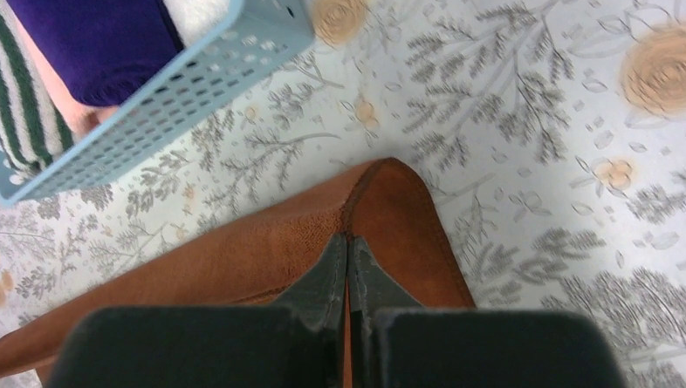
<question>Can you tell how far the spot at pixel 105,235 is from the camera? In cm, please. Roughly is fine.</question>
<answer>It's 40 centimeters away.</answer>
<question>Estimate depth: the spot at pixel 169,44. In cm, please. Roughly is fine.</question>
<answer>The depth is 21 centimeters.</answer>
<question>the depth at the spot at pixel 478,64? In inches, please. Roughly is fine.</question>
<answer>Its depth is about 8 inches.</answer>
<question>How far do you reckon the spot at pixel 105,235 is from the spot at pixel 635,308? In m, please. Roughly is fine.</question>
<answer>Around 0.45 meters.</answer>
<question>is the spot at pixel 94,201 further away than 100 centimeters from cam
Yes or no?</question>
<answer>No.</answer>
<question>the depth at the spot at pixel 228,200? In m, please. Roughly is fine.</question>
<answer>The spot at pixel 228,200 sits about 0.31 meters away.</answer>
